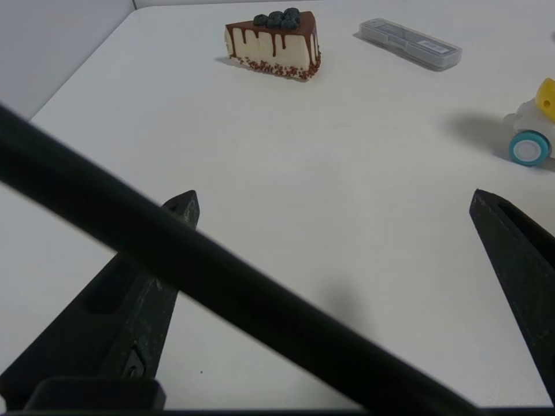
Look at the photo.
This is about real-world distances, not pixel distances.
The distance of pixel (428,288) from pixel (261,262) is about 9.3 cm.
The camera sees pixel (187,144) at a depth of 30.5 cm.
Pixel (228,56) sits 42.0 cm from the camera.
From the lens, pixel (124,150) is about 30.7 cm away.
